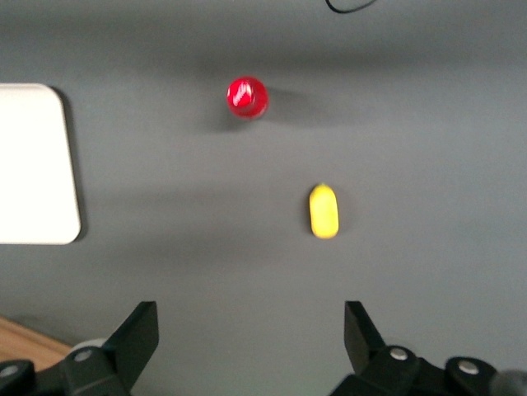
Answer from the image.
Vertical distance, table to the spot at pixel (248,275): 0 millimetres
